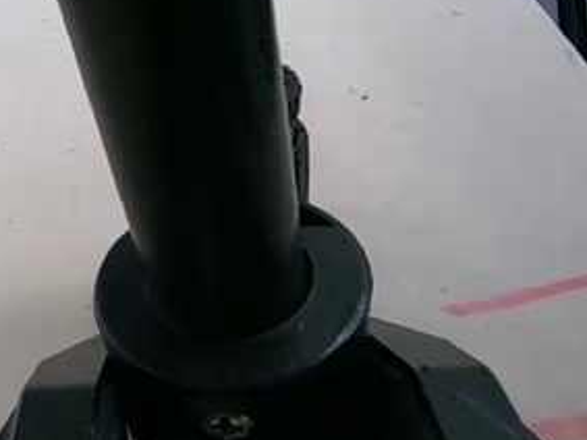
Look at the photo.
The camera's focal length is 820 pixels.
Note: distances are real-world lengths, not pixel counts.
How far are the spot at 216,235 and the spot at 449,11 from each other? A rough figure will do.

Estimated: 96 millimetres.

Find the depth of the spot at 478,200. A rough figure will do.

Close to 122 millimetres.

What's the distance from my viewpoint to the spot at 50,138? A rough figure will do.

Close to 136 millimetres.

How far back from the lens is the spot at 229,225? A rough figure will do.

The camera is 70 millimetres from the spot at 229,225.

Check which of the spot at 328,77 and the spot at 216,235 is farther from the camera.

Farther: the spot at 328,77

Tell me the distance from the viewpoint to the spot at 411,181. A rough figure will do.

Approximately 125 millimetres.

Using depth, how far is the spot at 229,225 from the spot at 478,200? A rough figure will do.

I'd say 61 millimetres.

